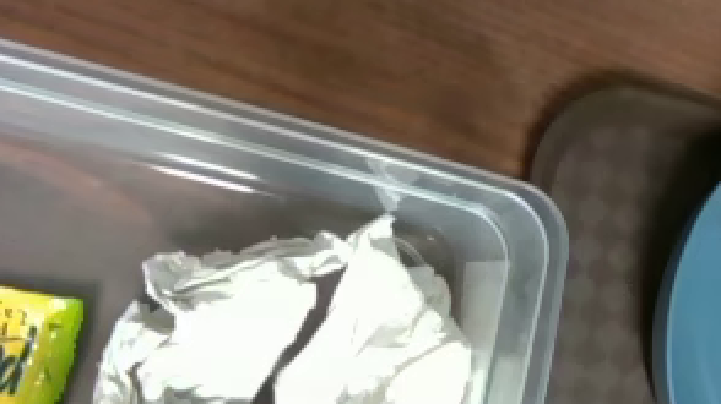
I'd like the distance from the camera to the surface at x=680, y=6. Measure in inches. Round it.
14
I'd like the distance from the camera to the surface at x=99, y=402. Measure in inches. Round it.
11
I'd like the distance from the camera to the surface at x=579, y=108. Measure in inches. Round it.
13
